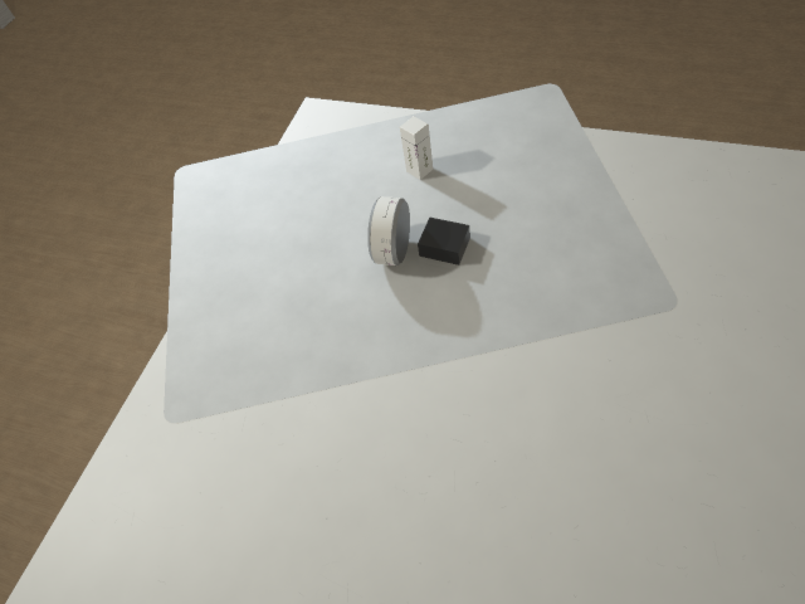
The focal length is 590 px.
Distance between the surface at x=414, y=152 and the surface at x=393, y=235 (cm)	17 cm
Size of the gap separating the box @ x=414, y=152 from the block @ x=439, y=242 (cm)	9 cm
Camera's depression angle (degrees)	56 degrees
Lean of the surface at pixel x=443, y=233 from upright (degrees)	90 degrees
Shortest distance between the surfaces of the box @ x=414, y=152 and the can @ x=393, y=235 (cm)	9 cm
